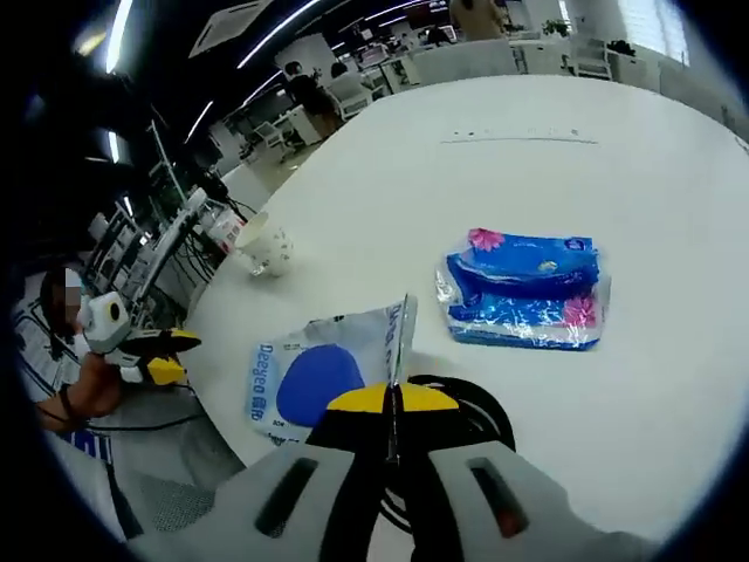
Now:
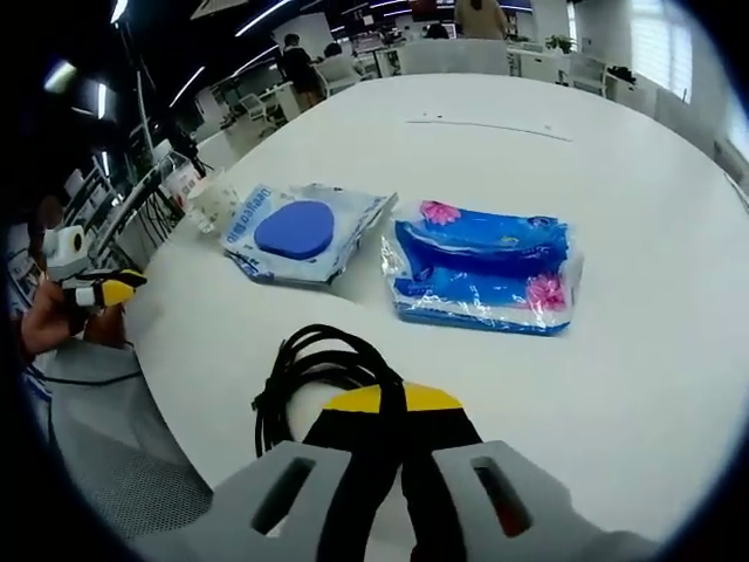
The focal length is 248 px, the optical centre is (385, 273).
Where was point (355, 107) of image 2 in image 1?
[377, 130]
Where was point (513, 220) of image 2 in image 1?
[551, 243]
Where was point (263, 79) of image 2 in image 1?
[274, 105]
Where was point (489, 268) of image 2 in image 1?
[530, 293]
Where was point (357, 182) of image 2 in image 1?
[398, 214]
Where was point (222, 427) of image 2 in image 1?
hidden
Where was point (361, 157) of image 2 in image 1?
[396, 187]
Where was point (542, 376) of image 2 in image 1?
[579, 382]
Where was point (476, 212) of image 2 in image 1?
[519, 236]
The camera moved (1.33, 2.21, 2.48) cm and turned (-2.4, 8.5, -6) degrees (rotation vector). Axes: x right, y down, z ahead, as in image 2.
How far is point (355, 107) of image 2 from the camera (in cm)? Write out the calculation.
Same point in image 1: (377, 130)
Lens distortion: too large to triangulate
Estimated depth ≈ 55.0 cm
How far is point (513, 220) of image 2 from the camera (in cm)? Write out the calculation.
Same point in image 1: (551, 243)
Lens distortion: too large to triangulate
Estimated depth ≈ 18.7 cm
